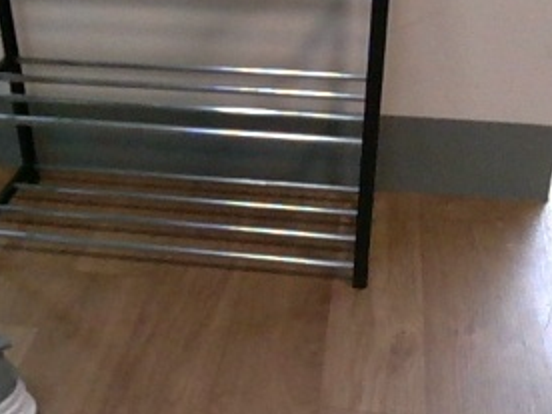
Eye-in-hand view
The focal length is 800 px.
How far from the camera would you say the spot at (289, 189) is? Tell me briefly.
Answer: It's about 116.4 cm away.
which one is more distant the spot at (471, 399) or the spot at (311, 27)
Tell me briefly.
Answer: The farther one is the spot at (311, 27).
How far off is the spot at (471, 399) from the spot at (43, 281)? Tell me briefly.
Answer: It's about 52.2 cm.
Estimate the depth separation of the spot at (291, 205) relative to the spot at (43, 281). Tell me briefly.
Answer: My estimate is 16.8 cm.
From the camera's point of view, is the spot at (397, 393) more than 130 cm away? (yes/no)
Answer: No
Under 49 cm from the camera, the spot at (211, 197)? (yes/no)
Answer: No
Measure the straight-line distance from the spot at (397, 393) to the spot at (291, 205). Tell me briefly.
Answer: Roughly 39.4 cm.
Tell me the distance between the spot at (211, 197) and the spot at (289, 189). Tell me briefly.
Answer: Estimated: 11.4 cm.
